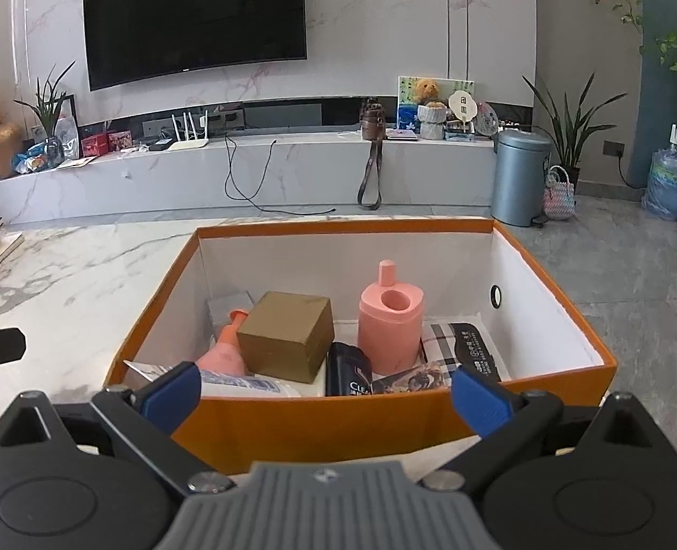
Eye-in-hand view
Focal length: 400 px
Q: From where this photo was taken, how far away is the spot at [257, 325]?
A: I'd estimate 30 cm.
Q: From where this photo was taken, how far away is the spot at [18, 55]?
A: I'd estimate 160 cm.
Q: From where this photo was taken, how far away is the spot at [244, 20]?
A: I'd estimate 158 cm.
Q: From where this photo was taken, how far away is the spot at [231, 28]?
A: I'd estimate 160 cm.
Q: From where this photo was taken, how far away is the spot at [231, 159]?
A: I'd estimate 177 cm.
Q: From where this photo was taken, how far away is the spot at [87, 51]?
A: I'd estimate 160 cm.
